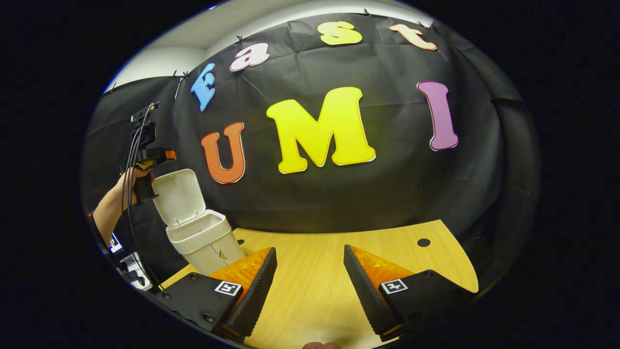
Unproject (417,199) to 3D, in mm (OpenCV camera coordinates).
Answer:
(430, 95, 509)

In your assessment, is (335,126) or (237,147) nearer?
(335,126)

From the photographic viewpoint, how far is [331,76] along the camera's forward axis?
1.504 ft

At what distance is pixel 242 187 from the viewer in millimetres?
684

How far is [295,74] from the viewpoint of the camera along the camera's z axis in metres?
0.490

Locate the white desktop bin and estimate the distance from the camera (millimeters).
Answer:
(206, 243), 307 millimeters

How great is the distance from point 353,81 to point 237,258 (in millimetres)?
787

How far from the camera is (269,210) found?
0.682 m

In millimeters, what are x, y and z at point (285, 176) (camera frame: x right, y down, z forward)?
(-99, -11, 609)

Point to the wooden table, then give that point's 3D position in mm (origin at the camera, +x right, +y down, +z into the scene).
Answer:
(315,291), at (14, 389, 357)

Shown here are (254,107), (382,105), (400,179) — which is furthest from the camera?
(254,107)

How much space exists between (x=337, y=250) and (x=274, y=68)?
912 mm

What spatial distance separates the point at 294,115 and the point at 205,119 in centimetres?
54.1

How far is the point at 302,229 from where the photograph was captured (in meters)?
0.694

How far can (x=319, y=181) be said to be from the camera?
0.576m

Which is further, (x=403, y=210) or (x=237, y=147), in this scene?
(x=237, y=147)

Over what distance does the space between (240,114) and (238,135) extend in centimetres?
11.4

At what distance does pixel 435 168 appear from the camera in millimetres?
443

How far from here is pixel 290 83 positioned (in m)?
0.504
